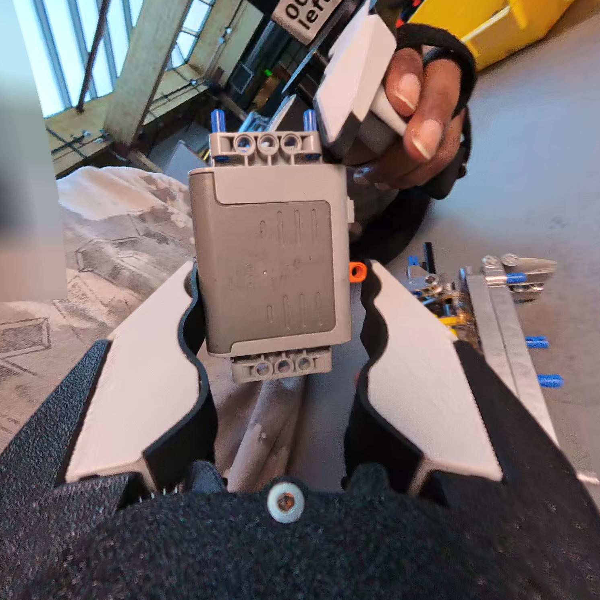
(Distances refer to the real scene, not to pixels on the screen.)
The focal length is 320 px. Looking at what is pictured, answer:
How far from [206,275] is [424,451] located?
0.275 feet

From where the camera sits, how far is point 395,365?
0.084 metres

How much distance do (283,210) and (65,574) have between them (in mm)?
102

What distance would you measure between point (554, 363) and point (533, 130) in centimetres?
21.4

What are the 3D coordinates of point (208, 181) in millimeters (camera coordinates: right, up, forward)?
(-31, 41, 108)

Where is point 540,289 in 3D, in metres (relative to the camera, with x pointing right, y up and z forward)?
(0.120, 0.005, 0.168)

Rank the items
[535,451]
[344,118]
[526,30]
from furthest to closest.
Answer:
[526,30], [344,118], [535,451]

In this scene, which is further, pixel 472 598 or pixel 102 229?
pixel 102 229

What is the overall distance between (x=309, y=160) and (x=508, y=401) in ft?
0.312

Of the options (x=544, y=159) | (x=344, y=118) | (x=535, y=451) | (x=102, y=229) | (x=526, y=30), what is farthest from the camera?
(x=526, y=30)

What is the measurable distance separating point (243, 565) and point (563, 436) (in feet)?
0.463

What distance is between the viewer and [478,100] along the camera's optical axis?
38.4cm

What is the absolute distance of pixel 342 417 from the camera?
23.6 cm

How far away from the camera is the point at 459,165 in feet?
0.731

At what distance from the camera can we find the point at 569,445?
5.07 inches

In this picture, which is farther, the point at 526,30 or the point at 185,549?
the point at 526,30

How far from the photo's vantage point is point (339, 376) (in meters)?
0.268

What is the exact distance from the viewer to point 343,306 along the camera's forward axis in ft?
0.397

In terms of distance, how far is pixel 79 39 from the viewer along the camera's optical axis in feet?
15.669

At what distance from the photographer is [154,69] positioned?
463.0 centimetres

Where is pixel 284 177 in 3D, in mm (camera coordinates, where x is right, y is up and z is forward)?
(-6, 43, 112)

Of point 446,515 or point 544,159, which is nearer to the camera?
point 446,515

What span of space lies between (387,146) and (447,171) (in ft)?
0.173
